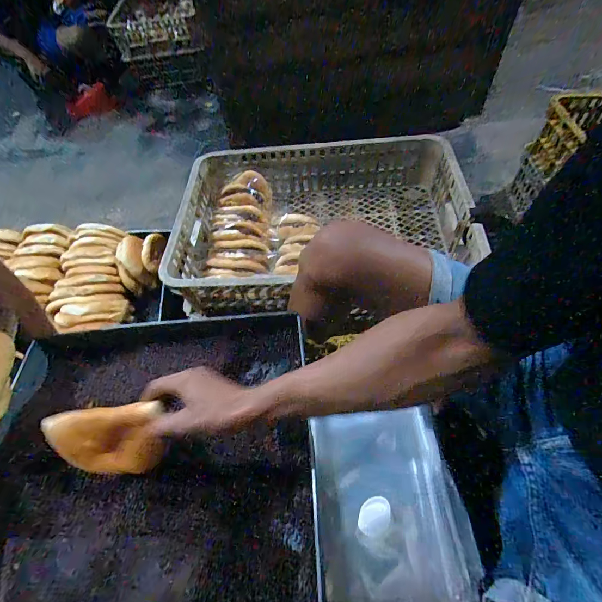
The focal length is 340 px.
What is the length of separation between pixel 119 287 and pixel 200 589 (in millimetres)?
722

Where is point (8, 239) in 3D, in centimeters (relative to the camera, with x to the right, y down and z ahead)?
(-86.9, -18.3, 101.6)

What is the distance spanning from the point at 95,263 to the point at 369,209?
73.0 cm

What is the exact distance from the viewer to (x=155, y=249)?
37.62 inches

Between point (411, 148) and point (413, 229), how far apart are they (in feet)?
0.623

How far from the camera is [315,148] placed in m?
0.824

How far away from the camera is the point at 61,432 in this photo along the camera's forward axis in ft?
1.258

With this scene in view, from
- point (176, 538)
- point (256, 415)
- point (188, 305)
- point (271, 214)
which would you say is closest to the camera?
point (256, 415)

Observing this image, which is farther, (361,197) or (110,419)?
(361,197)

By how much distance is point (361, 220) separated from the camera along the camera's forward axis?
2.817 feet

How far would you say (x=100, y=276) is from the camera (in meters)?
0.874

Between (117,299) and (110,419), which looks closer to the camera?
(110,419)

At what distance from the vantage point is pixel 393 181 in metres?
0.873

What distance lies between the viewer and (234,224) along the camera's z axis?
790mm

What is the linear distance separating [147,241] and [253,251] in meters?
0.383

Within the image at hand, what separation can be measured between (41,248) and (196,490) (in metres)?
0.881

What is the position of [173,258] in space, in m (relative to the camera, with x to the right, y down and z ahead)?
(-0.262, -0.087, 0.703)

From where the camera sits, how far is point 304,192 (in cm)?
90.4

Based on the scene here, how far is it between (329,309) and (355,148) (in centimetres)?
38.7

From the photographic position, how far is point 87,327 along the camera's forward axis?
0.816 meters

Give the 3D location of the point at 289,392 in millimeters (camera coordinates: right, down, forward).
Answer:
(-12, 97, 360)

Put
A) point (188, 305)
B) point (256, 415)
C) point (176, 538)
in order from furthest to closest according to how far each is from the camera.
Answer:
point (188, 305)
point (176, 538)
point (256, 415)
